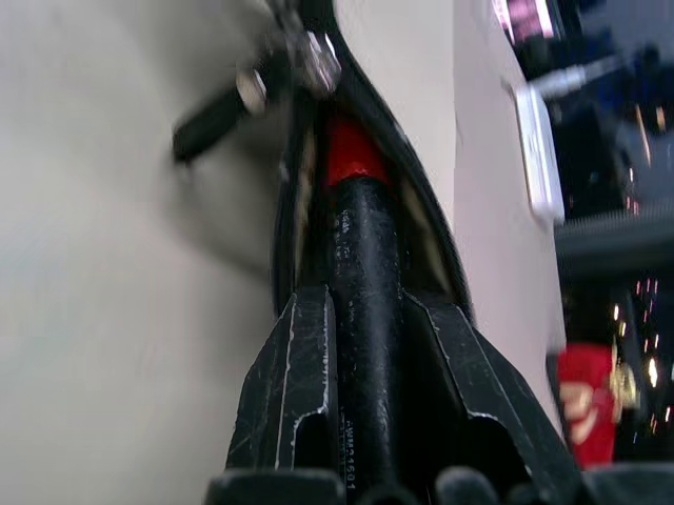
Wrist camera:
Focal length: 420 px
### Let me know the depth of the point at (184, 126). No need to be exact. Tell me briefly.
6 inches or so.

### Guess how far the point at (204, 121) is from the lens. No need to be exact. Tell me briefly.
Around 5 inches.

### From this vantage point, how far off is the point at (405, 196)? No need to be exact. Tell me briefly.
The point at (405, 196) sits about 4 inches away.

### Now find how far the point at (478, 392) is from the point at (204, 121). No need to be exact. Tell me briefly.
It comes to 5 inches.

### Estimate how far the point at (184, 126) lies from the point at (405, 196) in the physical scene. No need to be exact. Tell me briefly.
Roughly 3 inches in a straight line.

